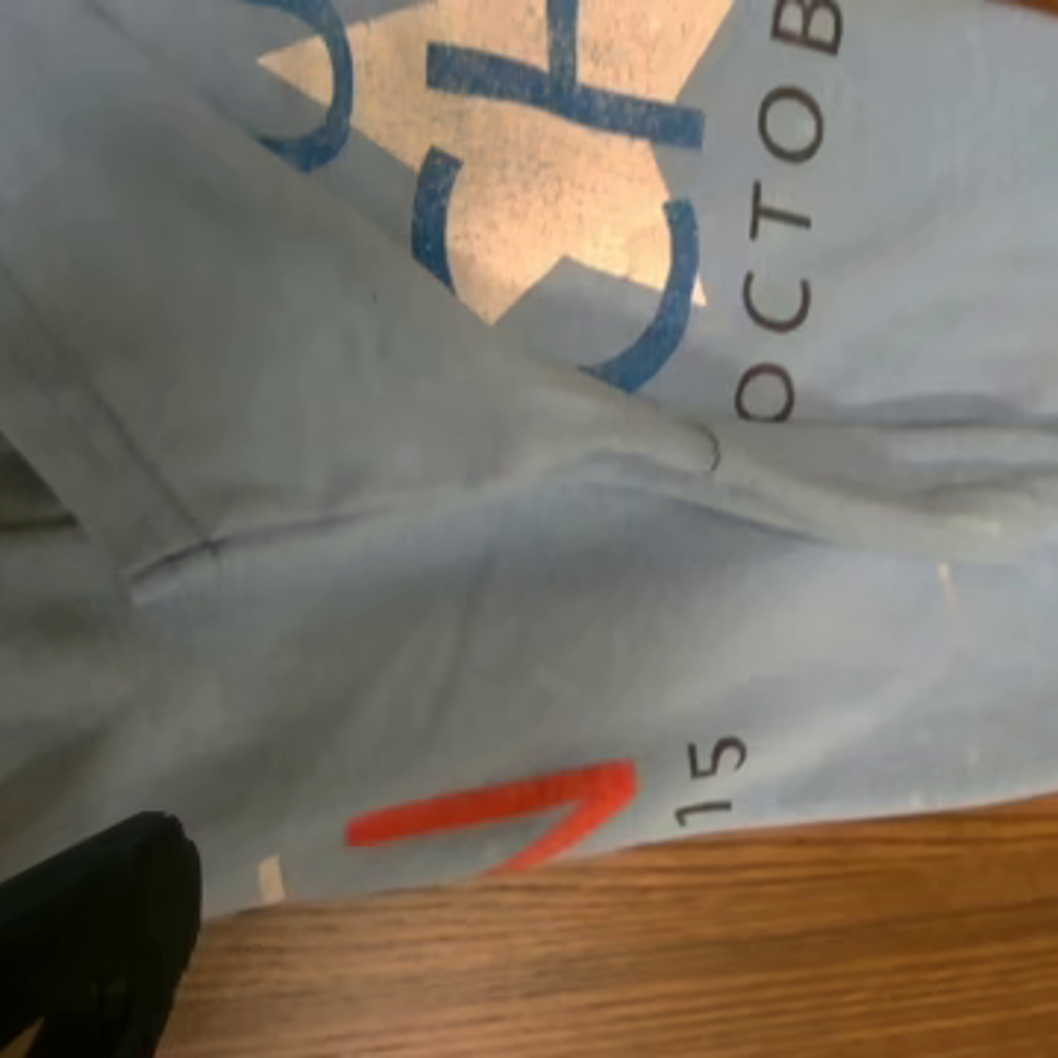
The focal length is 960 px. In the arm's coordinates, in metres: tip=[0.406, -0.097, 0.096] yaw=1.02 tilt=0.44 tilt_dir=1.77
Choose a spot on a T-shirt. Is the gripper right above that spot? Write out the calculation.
T-shirt: at (489, 436)
Spot straight below the gripper: (497, 636)
Error right in the picture ≈ 0.001 m
Error up in the picture ≈ 0.037 m
Picture right, in the arm's axes = (cos(yaw), sin(yaw)) = (cos(1.02), sin(1.02)) = (0.523, 0.852)
Picture up, in the arm's axes = (-sin(yaw), cos(yaw)) = (-0.852, 0.523)
Move = error right × picture right + error up × picture up = 0.001 × (0.523, 0.852) + 0.037 × (-0.852, 0.523) = (-0.031, 0.020) m
Goal = tip + move = (0.406, -0.097) + (-0.031, 0.020) = (0.375, -0.077) m
Distance to move = √((-0.031)² + 0.020²) = 0.037 m
Lined up (within 0.02 m)? 0.037 ≥ 0.02, so no
